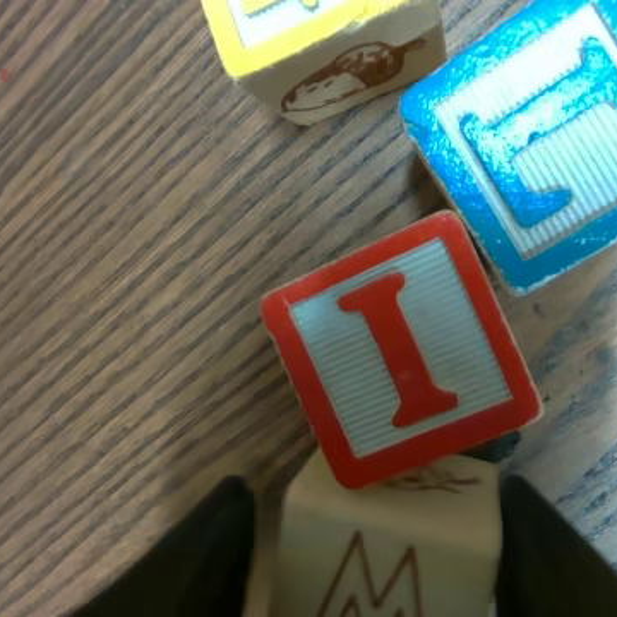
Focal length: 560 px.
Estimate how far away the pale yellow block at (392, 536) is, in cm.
7.6
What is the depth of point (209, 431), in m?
0.112
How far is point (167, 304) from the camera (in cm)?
11.1
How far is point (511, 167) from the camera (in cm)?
6.8
